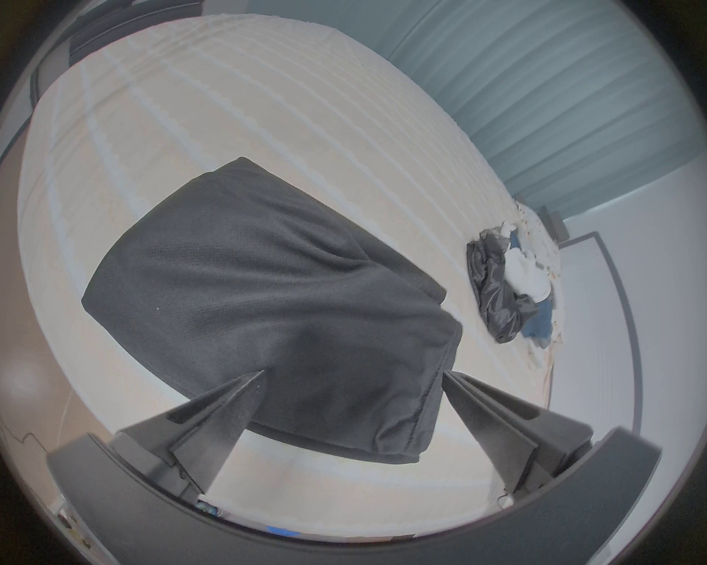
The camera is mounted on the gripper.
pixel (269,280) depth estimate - 0.13 metres
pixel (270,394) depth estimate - 0.11 metres
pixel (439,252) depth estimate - 0.28 metres
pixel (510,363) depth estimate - 0.34 metres
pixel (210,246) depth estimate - 0.12 metres
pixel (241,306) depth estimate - 0.12 metres
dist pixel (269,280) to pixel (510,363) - 0.51 metres
